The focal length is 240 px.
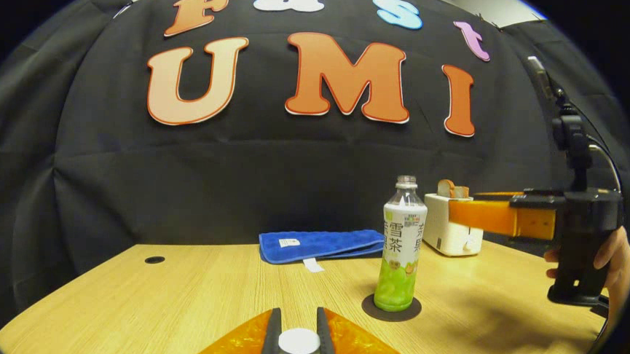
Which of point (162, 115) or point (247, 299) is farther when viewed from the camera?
point (162, 115)

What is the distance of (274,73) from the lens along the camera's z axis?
0.62 m

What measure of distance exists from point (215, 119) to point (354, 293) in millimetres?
598

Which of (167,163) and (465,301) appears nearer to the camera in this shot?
(465,301)

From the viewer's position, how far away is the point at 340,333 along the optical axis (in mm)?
100

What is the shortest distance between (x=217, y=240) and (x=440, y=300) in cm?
61.7

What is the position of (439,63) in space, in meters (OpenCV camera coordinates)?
(0.452, -0.488, 0.662)

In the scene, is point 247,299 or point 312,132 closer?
point 247,299

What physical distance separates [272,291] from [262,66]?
66.4 cm

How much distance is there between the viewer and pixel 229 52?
0.59 metres

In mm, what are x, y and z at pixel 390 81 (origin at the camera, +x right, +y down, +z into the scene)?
(240, -349, 654)

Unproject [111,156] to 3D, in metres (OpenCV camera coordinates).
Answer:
(-0.617, -0.106, 0.514)

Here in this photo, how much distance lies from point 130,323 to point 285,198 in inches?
20.82

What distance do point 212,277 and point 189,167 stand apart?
1.173 ft

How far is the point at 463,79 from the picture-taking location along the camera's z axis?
0.65 meters

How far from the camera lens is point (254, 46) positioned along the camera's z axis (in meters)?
0.60

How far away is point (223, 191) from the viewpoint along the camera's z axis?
625 mm

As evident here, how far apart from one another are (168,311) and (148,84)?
719 millimetres

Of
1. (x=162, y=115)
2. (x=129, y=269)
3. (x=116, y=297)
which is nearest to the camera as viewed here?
(x=116, y=297)

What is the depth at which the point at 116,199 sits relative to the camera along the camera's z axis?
1.744 feet

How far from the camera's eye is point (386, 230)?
0.987 ft

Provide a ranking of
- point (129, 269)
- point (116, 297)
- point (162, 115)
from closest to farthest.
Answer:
point (116, 297)
point (129, 269)
point (162, 115)

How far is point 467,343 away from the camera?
0.17m
